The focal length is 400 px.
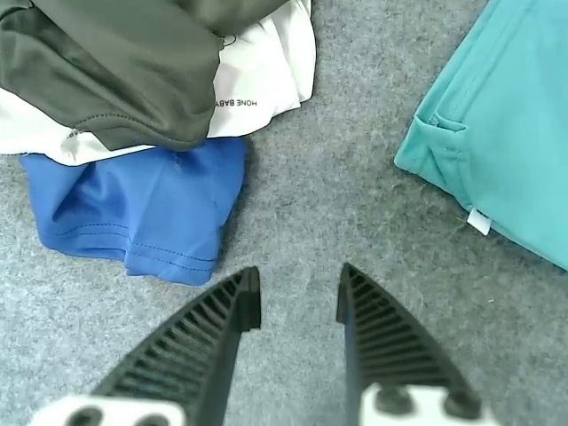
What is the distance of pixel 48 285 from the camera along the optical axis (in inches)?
10.75

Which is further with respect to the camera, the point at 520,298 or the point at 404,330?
the point at 520,298

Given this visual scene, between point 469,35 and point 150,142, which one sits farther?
point 469,35

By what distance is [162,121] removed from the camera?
0.211 m

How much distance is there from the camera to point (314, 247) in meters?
0.266

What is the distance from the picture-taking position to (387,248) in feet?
0.865

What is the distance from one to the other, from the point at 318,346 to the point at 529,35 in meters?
0.246

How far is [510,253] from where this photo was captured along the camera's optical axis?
26.0 cm

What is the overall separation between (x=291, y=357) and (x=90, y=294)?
0.463 ft

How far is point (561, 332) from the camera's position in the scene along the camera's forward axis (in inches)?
10.00

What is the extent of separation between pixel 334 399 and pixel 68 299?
18.7cm

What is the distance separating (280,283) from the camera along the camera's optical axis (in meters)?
0.265

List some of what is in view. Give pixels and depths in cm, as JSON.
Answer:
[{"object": "blue shirt", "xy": [143, 204], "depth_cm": 23.4}, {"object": "dark olive shirt", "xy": [116, 62], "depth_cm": 20.0}, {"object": "white shirt", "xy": [267, 72], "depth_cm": 24.9}]

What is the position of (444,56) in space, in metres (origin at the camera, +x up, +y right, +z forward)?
(0.108, 0.111, 0.275)

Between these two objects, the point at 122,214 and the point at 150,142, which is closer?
the point at 150,142

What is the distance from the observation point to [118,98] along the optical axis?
210 millimetres

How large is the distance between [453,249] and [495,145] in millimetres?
72

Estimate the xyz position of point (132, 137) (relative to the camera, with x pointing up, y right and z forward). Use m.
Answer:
(0.044, -0.085, 0.227)
